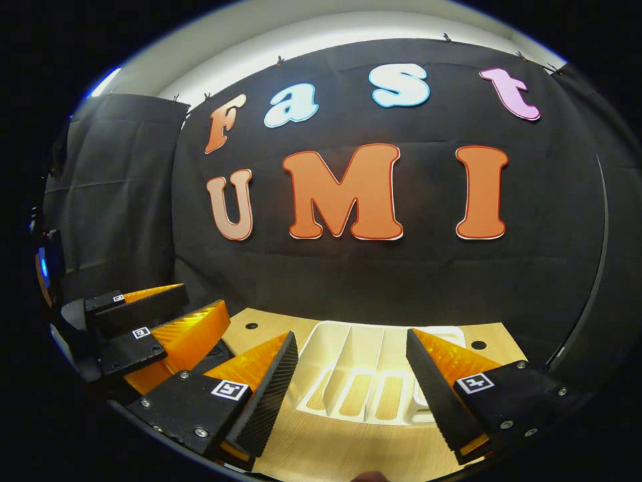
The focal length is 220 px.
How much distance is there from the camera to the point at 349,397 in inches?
15.02

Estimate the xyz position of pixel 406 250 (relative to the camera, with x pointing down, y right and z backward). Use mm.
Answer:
(32, 252, -599)

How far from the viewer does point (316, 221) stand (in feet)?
2.246

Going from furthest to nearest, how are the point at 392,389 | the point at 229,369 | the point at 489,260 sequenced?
1. the point at 489,260
2. the point at 392,389
3. the point at 229,369

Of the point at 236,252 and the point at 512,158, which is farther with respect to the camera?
the point at 236,252

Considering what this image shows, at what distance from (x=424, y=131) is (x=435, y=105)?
11.6 centimetres

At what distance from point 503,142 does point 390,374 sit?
808 mm

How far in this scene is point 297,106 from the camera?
607 mm

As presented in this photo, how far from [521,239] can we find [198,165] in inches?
52.00

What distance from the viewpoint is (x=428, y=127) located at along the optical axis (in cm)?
47.2

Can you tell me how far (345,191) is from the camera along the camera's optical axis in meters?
0.617

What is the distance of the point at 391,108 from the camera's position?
1.631 feet

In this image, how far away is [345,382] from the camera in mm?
443

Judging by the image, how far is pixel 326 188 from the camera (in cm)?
63.8

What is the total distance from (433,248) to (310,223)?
1.285 ft

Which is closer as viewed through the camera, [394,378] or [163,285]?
[394,378]

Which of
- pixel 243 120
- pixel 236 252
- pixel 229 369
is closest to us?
pixel 229 369

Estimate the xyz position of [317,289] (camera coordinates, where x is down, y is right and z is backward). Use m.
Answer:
(0.199, -0.013, -0.766)

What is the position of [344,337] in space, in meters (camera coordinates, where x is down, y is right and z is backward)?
(0.276, 0.053, -0.491)

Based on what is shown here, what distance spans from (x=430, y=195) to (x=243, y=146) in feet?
2.276

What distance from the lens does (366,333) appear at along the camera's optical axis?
1.517ft

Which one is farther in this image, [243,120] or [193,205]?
[193,205]

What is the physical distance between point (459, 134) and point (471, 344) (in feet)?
2.414
